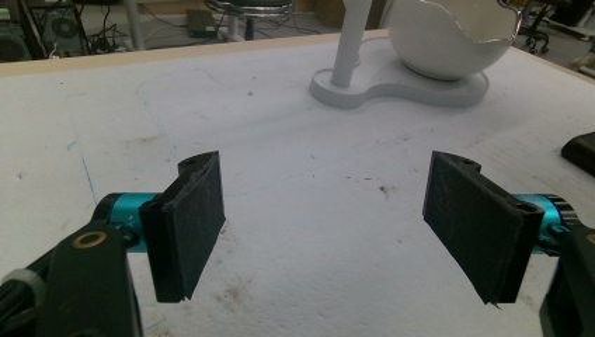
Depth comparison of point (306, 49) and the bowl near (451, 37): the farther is point (306, 49).
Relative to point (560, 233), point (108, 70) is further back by 218 millimetres.
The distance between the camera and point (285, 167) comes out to 224 millimetres.
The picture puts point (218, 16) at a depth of 2173 millimetres.
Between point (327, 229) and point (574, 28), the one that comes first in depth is point (327, 229).
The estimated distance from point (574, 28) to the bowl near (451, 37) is 4775 millimetres.
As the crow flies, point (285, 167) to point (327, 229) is 59 millimetres.
